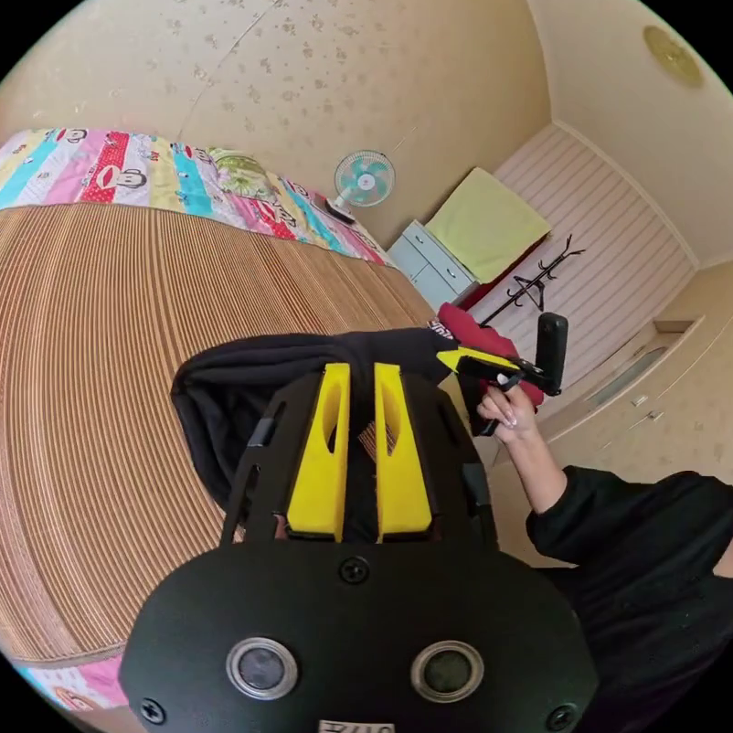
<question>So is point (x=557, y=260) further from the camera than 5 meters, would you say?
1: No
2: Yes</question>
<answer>1</answer>
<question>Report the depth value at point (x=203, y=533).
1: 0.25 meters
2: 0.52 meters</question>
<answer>1</answer>
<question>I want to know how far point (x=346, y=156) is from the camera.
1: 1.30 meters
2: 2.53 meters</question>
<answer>1</answer>
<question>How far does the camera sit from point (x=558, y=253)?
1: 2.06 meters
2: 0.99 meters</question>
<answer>1</answer>
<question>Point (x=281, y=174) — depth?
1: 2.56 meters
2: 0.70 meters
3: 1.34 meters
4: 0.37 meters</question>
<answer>3</answer>
